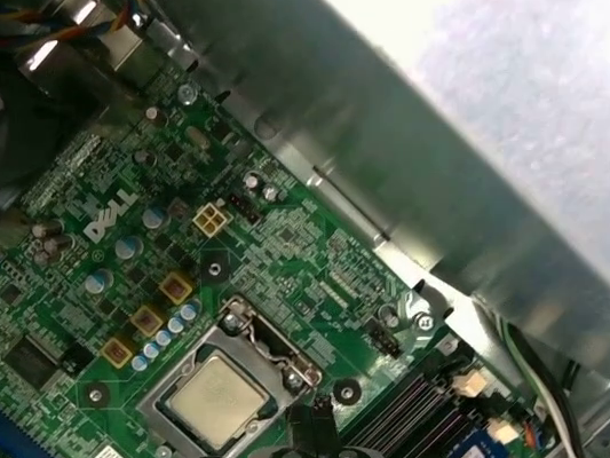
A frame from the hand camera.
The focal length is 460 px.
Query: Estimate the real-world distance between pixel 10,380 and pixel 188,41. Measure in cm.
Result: 16.1 cm
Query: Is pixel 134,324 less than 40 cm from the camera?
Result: Yes
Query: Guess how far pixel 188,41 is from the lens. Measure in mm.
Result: 181 mm
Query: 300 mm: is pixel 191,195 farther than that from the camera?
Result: No
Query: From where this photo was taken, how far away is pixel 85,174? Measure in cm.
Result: 18.0 cm
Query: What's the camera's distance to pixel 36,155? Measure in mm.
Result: 124 mm
